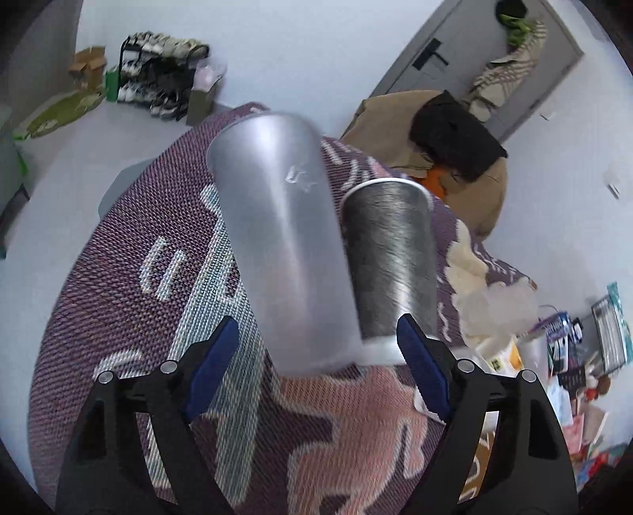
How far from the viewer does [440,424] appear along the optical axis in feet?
0.570

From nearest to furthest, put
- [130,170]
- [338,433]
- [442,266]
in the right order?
1. [338,433]
2. [442,266]
3. [130,170]

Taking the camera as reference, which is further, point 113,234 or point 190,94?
point 190,94

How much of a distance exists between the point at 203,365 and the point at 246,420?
0.078m

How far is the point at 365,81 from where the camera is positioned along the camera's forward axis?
1.114 m

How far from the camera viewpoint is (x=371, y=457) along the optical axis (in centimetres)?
13.5

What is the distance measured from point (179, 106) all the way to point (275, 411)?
1652mm

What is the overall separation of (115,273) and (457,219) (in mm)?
389

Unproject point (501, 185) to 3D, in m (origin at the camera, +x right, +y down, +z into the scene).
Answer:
(0.574, -0.210, 0.574)

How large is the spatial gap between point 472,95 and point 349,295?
1.488 meters

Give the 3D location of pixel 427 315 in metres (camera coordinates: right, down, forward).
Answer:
(0.072, 0.041, 0.145)

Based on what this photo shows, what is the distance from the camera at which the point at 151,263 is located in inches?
5.16

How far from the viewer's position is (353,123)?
764 millimetres

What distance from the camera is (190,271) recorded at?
147 mm

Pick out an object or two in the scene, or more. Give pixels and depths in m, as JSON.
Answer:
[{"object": "dark metal cup", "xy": [392, 258], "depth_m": 0.157}, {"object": "coat", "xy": [447, 143], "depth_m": 0.632}, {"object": "frosted translucent cup", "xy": [277, 238], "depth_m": 0.118}]

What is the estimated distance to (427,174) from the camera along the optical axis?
730 millimetres

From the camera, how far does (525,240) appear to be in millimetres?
898

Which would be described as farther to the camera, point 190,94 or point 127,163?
point 190,94
